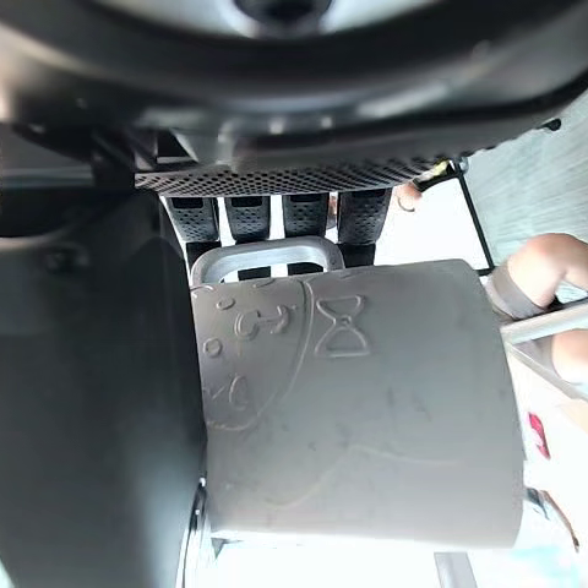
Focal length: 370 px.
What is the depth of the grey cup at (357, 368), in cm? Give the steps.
Actual size ≈ 5.6 cm
Endpoints: (357, 267), (357, 537)
Size in pixels = 537 - 267 = 270 px
Distance = focal length · actual size / size in pixels = 370 · 5.6 / 270 = 7.7 cm
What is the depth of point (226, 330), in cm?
8.5
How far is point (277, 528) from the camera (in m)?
0.071
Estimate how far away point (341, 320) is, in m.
0.081
